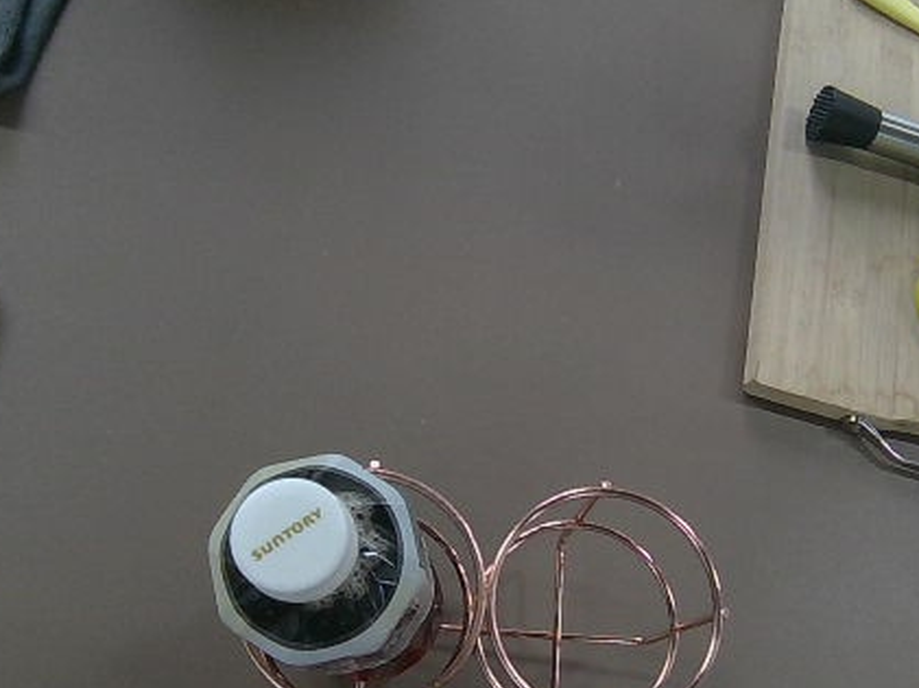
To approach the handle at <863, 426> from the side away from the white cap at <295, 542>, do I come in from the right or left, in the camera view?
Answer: right
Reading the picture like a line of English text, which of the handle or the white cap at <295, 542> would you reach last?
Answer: the handle
